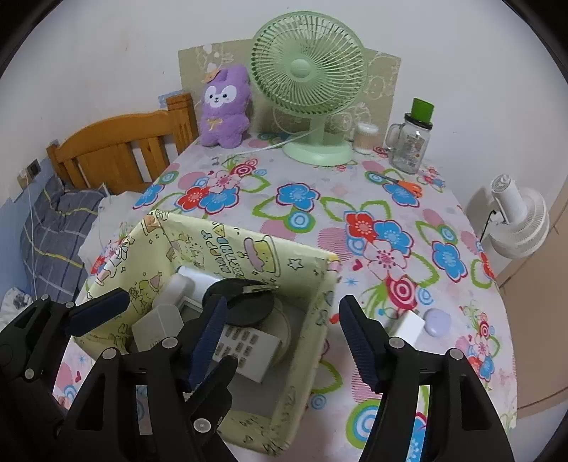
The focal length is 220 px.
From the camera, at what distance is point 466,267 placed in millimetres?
274

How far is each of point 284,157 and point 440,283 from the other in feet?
1.312

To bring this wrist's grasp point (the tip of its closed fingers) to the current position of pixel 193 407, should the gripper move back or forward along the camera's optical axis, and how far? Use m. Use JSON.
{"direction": "back", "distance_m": 0.066}

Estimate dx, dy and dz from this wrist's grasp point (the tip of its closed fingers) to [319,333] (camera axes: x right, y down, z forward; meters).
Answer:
(0.023, 0.021, 0.000)

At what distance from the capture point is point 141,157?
65.2 cm

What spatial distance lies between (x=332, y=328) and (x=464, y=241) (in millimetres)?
321

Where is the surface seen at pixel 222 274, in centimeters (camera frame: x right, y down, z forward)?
(-6.5, 3.3, 23.1)

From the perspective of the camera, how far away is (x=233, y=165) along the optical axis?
449 millimetres

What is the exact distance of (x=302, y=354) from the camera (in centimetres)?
13.6

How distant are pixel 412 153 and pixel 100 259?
66.6cm

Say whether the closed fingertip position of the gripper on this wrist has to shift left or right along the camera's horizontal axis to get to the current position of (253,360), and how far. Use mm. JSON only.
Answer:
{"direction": "left", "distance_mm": 25}

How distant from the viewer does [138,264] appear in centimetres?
19.2

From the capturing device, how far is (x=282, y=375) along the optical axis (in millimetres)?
188

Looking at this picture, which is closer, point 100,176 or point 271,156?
point 271,156

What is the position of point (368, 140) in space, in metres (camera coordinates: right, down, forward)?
(0.218, -0.259, 0.478)

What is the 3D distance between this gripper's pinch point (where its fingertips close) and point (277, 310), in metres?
0.091

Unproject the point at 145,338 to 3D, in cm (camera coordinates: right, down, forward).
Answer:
(-13.1, 9.1, 16.5)

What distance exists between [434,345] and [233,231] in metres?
0.268

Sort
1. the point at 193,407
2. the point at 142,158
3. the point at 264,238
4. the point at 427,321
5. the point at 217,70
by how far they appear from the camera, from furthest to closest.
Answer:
the point at 142,158
the point at 217,70
the point at 427,321
the point at 264,238
the point at 193,407

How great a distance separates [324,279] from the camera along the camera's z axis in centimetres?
16.1

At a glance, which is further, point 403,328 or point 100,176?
point 100,176

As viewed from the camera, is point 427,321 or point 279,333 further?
point 427,321

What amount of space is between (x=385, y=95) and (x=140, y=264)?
2.098ft

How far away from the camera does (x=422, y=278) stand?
0.867 feet

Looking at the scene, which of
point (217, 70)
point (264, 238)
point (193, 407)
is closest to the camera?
point (193, 407)

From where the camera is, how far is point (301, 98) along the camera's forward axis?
0.320 m

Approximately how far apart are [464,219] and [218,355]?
1.693 feet
